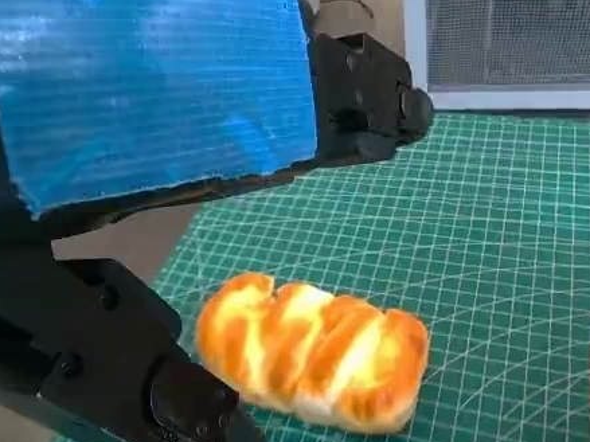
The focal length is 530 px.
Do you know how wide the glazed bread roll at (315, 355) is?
5.6 cm
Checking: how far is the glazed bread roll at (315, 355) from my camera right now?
23.1 cm
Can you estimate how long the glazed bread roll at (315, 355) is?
10.6 cm
